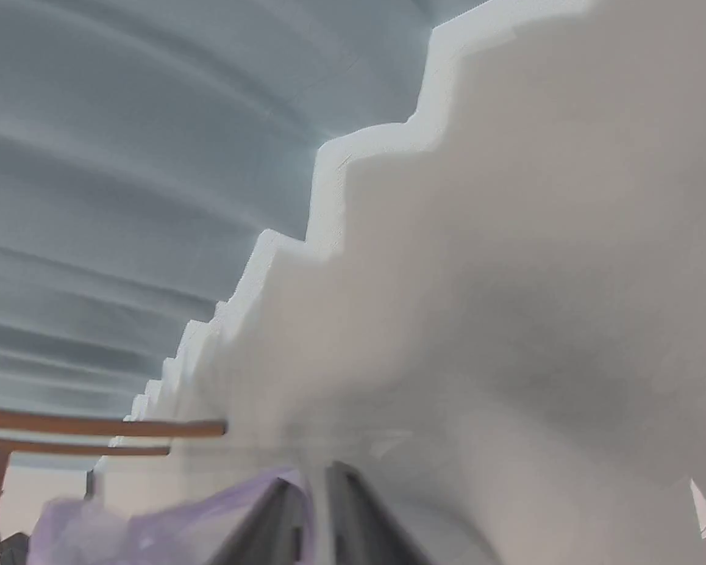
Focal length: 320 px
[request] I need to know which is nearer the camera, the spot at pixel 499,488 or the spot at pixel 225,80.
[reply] spot at pixel 499,488
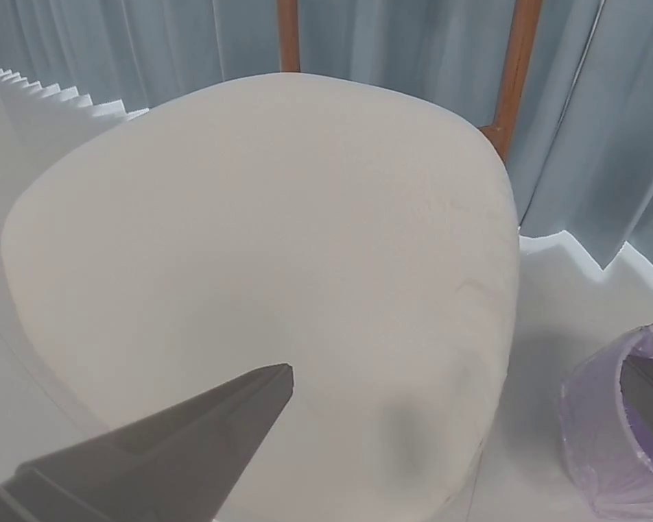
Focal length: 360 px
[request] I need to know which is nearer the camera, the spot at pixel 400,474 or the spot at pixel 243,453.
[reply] spot at pixel 243,453
